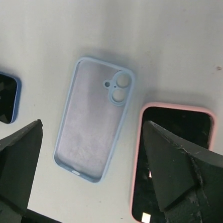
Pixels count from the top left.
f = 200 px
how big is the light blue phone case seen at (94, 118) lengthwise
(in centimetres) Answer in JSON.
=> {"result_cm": 15.6}
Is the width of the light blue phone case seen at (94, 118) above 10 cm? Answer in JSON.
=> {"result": false}
